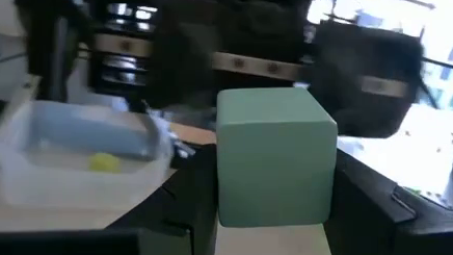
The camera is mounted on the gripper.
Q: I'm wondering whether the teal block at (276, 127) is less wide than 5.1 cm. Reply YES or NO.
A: YES
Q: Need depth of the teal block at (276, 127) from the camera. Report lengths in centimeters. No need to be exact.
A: Close to 8 cm.
